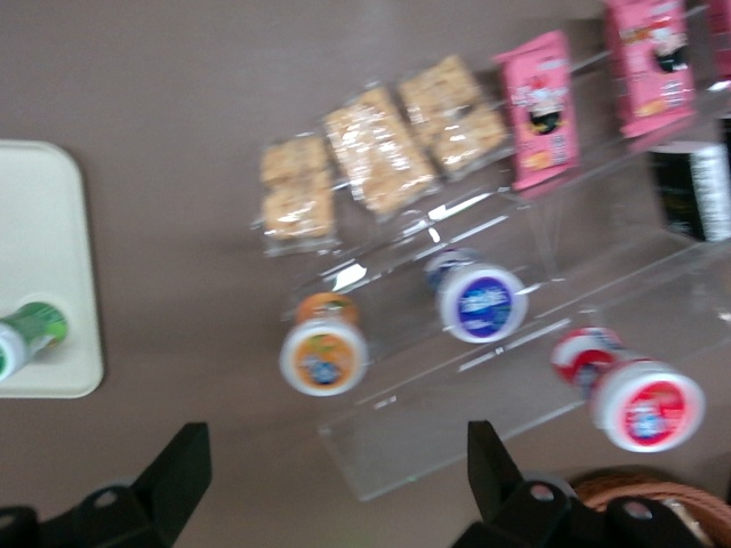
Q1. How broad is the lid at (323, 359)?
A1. Maybe 6.0 centimetres.

